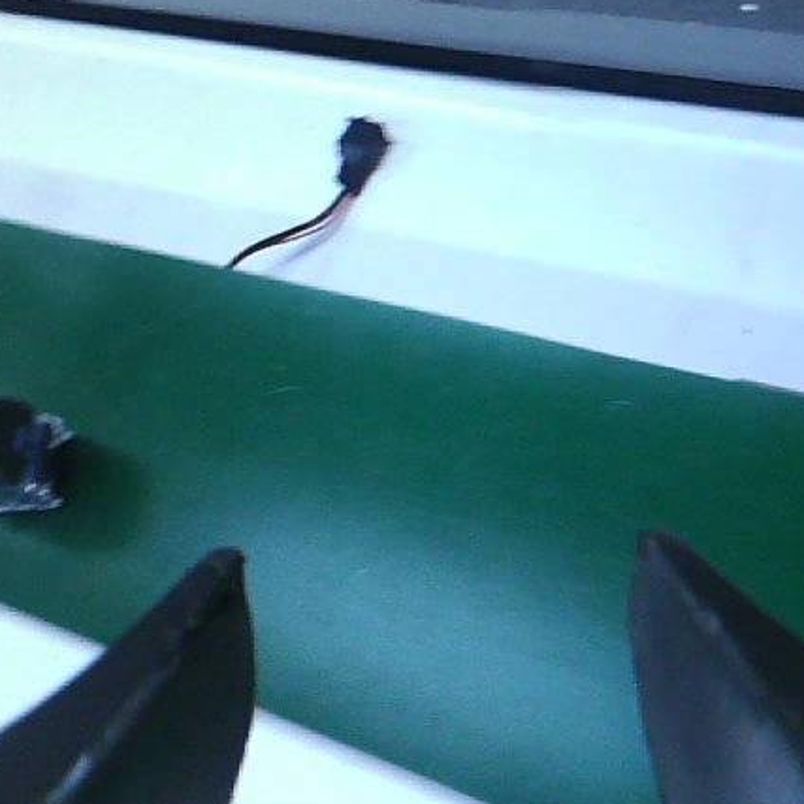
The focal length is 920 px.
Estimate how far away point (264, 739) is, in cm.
34.8
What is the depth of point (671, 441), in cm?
29.5
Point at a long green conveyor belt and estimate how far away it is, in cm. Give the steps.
Position in the image: (435, 488)
Opposite edges: (379, 753), (473, 327)
Size in the image = √((473 − 379)² + (753 − 327)²) = 436 px
Real size ≈ 14.1 cm
Depth = focal length × real size / size in the image = 920 × 14.1 / 436 = 29.8 cm
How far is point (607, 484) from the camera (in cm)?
29.3
